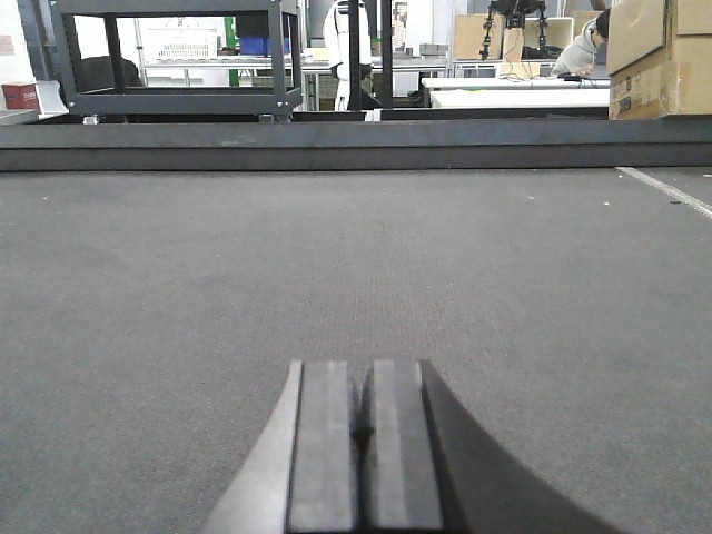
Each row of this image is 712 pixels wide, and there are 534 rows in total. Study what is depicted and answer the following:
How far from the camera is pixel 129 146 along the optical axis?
982 millimetres

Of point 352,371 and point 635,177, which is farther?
point 635,177

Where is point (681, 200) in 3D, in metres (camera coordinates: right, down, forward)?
(0.426, -0.063, 0.727)

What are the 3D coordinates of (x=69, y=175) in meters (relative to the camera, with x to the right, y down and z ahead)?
(-0.501, -0.129, 0.972)

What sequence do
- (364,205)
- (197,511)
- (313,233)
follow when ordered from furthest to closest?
(364,205) > (313,233) > (197,511)

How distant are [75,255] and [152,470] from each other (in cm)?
37.6

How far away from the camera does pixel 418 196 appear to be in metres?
0.792

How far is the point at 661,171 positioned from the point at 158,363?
803 mm

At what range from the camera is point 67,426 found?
342mm

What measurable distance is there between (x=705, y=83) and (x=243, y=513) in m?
0.996

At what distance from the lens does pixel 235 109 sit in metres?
1.617

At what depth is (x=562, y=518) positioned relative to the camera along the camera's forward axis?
0.068 meters

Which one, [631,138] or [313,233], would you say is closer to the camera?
[313,233]

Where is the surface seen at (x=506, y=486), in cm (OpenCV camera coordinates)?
(2.0, 3.2, 7.4)

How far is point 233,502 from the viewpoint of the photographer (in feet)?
0.248

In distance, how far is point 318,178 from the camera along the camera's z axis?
0.906 m

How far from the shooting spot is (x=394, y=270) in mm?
550

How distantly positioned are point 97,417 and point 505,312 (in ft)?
1.033

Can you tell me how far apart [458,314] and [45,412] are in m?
0.310

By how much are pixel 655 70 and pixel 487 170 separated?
305 mm

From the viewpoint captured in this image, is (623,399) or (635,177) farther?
(635,177)

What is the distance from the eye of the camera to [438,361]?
40.0cm

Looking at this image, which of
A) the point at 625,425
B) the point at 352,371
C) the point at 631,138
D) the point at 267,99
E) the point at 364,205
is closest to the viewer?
the point at 625,425
